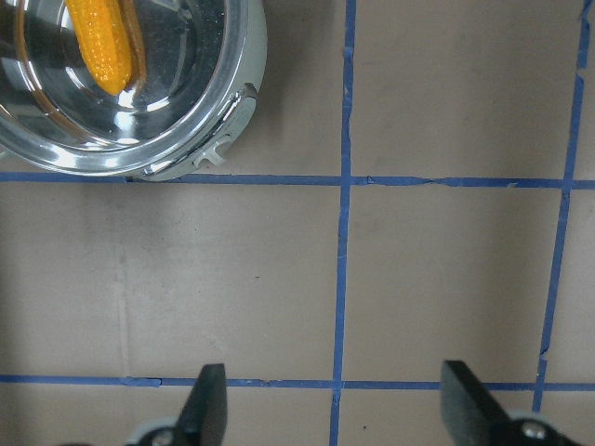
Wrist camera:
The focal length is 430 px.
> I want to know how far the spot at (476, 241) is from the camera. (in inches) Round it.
18 inches.
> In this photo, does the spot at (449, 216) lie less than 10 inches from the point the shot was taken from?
No.
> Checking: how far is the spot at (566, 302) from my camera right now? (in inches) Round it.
19 inches.
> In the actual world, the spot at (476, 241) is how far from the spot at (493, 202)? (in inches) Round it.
2 inches.
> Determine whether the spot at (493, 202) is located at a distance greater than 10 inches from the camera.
Yes.
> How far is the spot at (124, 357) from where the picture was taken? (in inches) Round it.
19 inches.
